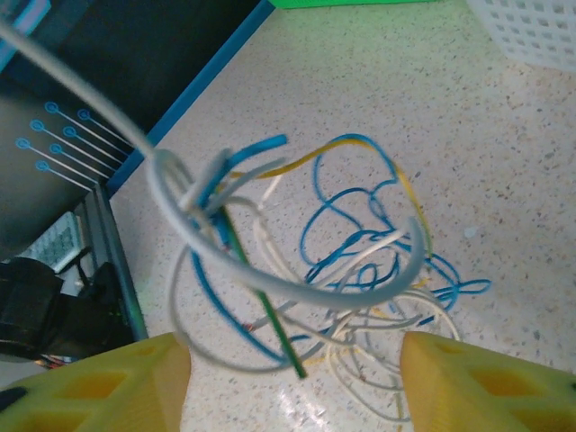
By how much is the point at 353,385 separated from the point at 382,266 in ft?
0.280

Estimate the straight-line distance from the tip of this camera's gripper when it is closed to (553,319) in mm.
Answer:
177

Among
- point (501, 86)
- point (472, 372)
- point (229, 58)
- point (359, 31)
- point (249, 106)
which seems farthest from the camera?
point (229, 58)

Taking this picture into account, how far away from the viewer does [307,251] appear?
306 mm

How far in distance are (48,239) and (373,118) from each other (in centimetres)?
55.6

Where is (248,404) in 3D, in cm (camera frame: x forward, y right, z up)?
(27.3, -3.2, -14.4)

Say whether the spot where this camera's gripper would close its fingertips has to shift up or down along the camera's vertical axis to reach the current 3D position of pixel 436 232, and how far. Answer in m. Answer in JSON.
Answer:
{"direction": "up", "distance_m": 0.025}

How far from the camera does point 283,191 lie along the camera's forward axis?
355mm

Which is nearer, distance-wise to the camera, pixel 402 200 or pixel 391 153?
pixel 402 200

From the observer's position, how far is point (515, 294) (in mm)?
208

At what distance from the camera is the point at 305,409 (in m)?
0.248

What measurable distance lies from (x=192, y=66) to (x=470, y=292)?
0.567 metres

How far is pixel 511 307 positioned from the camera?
0.206m

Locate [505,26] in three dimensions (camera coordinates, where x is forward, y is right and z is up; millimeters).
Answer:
(230, 142, 127)

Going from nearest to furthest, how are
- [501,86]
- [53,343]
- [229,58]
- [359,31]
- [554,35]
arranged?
[554,35] < [501,86] < [53,343] < [359,31] < [229,58]

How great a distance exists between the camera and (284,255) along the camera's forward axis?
0.319 metres

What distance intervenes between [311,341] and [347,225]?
0.097 meters

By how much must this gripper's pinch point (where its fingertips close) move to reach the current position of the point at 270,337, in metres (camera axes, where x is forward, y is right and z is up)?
(0.197, -0.017, -0.062)

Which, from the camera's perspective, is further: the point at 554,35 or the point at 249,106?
the point at 249,106

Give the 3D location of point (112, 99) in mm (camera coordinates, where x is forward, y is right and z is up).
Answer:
(567, -287, 195)

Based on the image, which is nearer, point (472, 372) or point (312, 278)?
point (472, 372)

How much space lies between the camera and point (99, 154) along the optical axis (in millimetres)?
602

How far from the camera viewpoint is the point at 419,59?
0.329 m

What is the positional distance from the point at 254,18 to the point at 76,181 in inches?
16.12

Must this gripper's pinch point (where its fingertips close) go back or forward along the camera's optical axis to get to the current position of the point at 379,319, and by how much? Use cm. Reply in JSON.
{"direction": "forward", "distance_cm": 14.6}

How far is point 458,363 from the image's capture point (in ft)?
0.237

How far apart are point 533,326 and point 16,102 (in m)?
0.659
